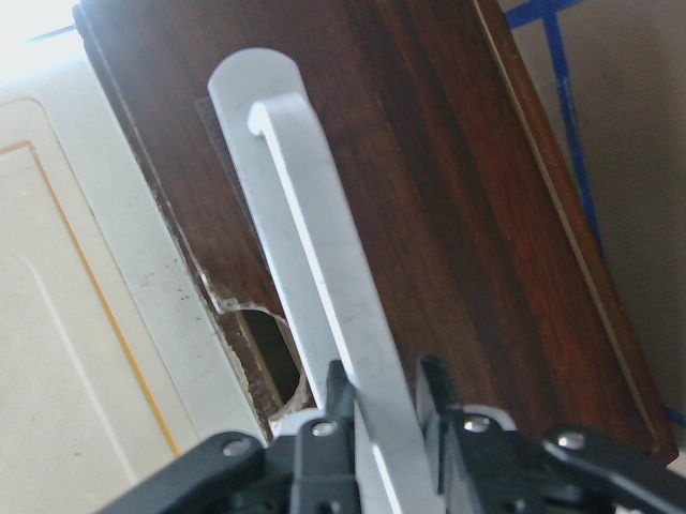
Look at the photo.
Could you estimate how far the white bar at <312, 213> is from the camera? 133 millimeters
